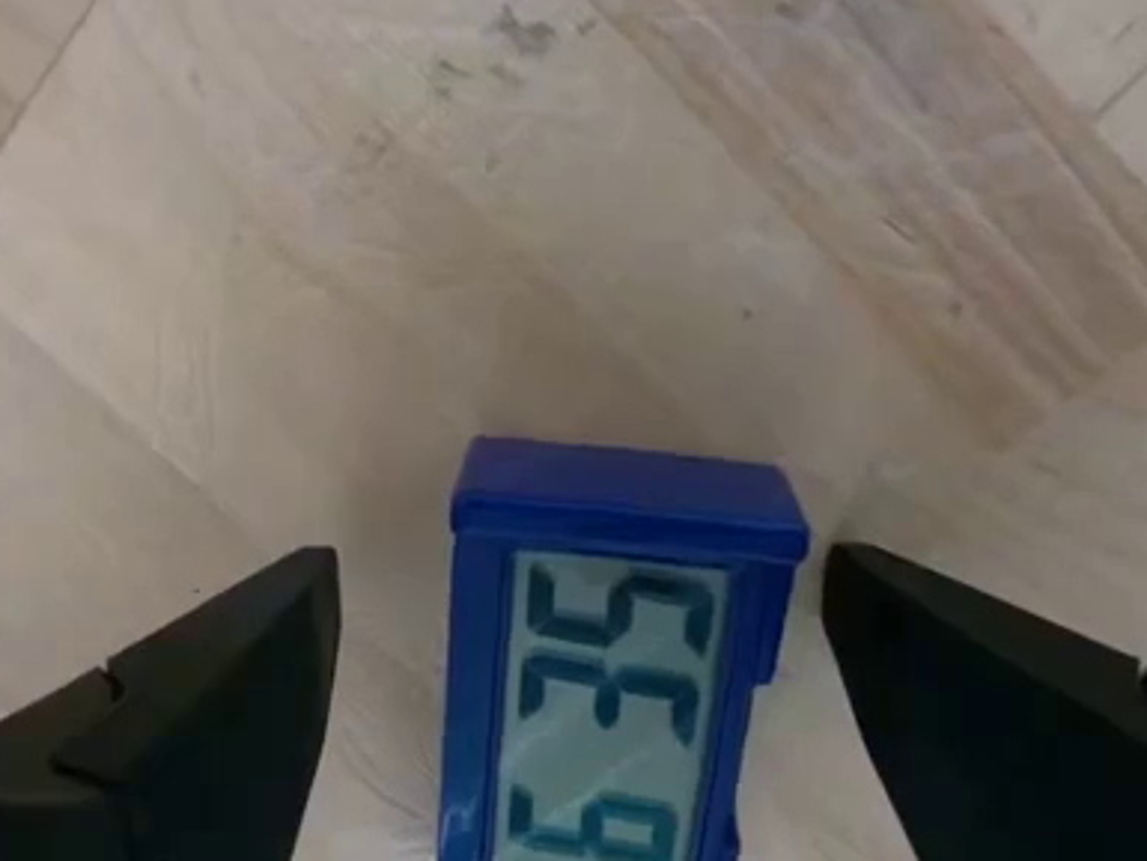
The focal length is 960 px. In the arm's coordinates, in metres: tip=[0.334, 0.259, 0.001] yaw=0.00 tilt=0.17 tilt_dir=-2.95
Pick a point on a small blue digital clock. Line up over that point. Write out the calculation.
Small blue digital clock: at (621, 683)
Where the gripper would land: (581, 580)
Gap right in the image ≈ 0.005 m
Gap up in the image ≈ -0.002 m
Image right, in the arm's axes = (cos(yaw), sin(yaw)) = (cos(0.00), sin(0.00)) = (1.000, 0.000)
Image up, in the arm's axes = (-sin(yaw), cos(yaw)) = (0.000, 1.000)
Move = gap right × image right + gap up × image up = 0.005 × (1.000, 0.000) + (-0.002) × (0.000, 1.000) = (0.005, -0.002) m
Goal = tip + move = (0.334, 0.259) + (0.005, -0.002) = (0.339, 0.257) m
Length of the move = √(0.005² + (-0.002)²) = 0.005 m
Lined up already (within 0.02 m)? 0.005 < 0.02, so yes
